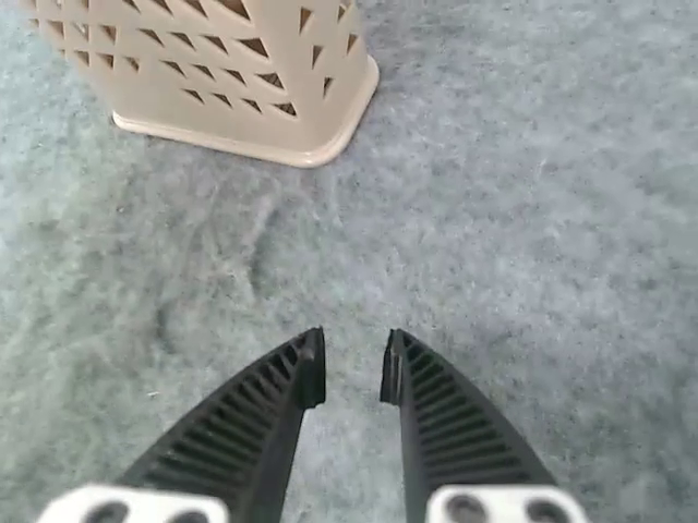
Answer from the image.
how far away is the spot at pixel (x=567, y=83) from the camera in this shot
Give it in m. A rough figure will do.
About 0.21 m.

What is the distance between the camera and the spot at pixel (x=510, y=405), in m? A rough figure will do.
About 0.16 m.

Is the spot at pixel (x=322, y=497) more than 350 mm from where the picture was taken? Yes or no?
No.

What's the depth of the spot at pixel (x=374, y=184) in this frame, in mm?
About 211 mm.

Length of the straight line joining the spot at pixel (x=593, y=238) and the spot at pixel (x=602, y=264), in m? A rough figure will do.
About 0.01 m.

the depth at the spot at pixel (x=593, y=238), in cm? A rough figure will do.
About 18 cm.

